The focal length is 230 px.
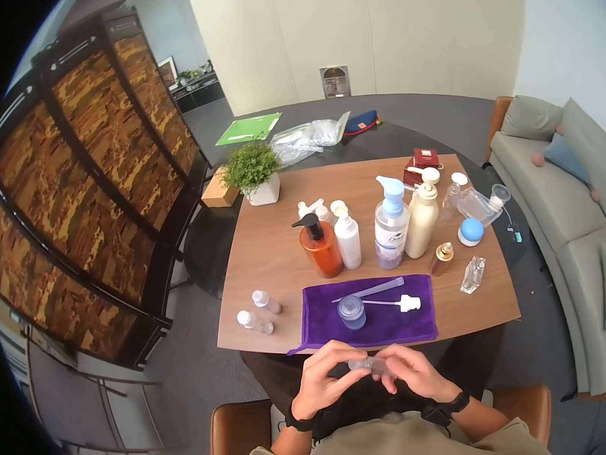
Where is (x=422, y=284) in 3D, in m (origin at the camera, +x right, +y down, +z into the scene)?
(0.253, 0.124, 0.443)

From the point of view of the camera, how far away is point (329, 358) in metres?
0.30

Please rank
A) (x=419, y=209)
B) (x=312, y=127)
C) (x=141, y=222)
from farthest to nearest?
(x=141, y=222), (x=312, y=127), (x=419, y=209)

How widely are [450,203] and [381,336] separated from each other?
1.226 ft

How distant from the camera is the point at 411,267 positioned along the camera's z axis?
0.47 metres

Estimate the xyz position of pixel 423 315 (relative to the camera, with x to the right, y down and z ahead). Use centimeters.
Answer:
(24.1, 18.4, 41.0)

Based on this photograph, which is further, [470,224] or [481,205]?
[481,205]

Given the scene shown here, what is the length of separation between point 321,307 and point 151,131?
142.2cm

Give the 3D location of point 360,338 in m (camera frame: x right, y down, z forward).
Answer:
(0.110, 0.225, 0.423)

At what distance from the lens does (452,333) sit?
1.228 ft

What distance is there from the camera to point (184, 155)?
1.52 m

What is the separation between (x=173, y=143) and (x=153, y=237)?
2.142ft

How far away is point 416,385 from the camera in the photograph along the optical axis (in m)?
0.28

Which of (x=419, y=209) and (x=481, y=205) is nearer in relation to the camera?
(x=419, y=209)

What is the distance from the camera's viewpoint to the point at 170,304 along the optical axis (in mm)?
1196

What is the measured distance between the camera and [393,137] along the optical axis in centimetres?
79.2

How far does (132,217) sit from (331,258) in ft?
4.00

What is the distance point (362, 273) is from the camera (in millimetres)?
508

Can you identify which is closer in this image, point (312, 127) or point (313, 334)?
point (313, 334)

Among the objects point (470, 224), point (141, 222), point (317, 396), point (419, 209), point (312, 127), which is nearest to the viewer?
point (317, 396)

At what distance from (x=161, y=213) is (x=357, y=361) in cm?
143.7

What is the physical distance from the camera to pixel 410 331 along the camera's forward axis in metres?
0.40

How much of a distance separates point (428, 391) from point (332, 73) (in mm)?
2366
